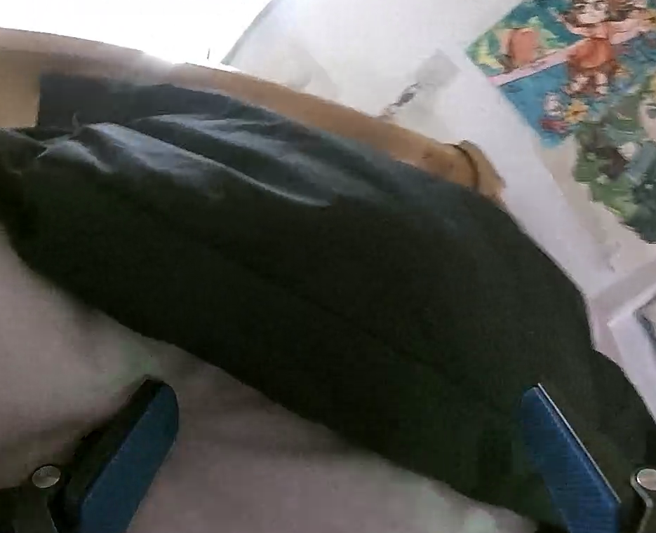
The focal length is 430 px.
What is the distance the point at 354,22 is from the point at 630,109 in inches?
22.78

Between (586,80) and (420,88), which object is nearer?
(586,80)

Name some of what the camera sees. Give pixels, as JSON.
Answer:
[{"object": "black jacket", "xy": [314, 273]}]

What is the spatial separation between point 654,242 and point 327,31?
786mm

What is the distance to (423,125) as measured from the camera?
0.78 m

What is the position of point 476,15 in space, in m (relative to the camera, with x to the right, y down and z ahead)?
(0.271, -0.466, 0.662)

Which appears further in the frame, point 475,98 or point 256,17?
point 256,17

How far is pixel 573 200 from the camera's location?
647mm

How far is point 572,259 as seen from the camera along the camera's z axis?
0.67 m

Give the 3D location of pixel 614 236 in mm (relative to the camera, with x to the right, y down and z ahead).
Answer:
(487, -50, 616)

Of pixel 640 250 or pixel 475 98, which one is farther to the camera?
pixel 475 98

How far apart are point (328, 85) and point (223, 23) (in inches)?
18.61

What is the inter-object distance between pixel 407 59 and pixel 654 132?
0.48 m

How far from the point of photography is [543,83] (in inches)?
24.68

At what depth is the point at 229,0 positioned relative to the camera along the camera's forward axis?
1.01m

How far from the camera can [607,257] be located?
0.63 m

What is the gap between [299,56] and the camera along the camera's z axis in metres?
0.91

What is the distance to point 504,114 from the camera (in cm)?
68.3
